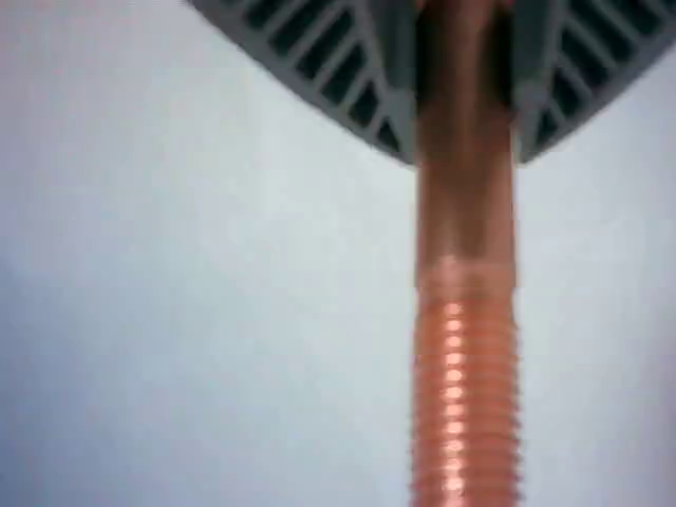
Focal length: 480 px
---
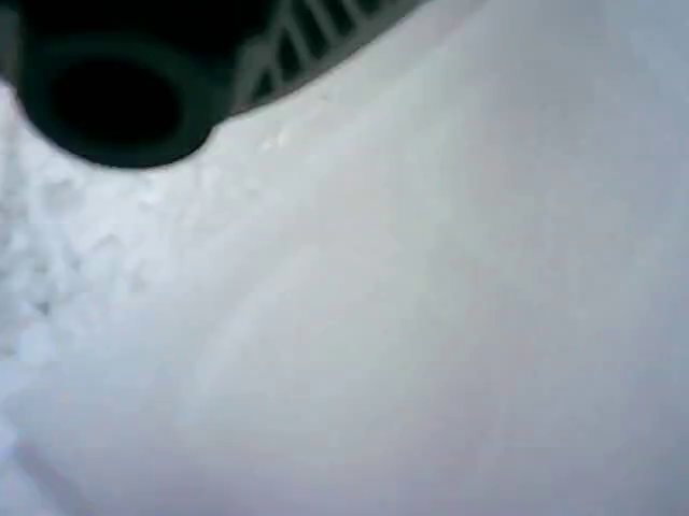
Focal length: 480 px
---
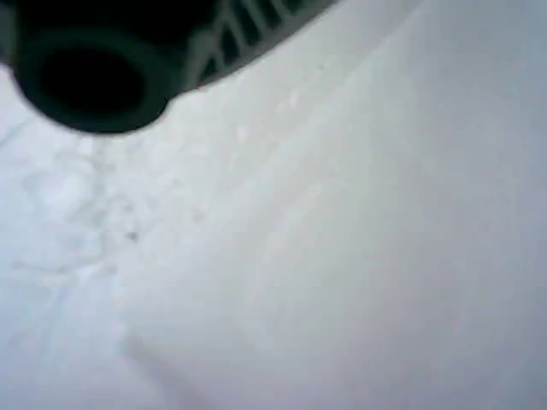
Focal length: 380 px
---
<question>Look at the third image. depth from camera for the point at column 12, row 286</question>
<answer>Maybe 0.238 metres.</answer>
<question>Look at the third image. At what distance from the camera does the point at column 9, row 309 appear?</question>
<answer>I'd estimate 0.242 metres.</answer>
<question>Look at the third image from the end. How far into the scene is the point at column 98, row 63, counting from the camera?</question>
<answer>It's about 0.184 metres away.</answer>
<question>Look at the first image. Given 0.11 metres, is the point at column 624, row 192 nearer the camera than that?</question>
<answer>No.</answer>
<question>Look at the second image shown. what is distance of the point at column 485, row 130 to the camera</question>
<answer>Maybe 0.204 metres.</answer>
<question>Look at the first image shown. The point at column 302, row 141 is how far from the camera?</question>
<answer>Roughly 0.192 metres from the viewpoint.</answer>
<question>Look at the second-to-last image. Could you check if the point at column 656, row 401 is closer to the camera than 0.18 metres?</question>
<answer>No.</answer>
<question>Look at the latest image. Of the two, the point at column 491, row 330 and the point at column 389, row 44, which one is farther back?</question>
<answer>Looks like the point at column 491, row 330.</answer>
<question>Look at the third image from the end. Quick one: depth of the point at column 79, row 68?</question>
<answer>It's about 0.185 metres away.</answer>
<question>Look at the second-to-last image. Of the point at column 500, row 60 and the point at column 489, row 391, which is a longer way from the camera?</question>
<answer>That would be the point at column 489, row 391.</answer>
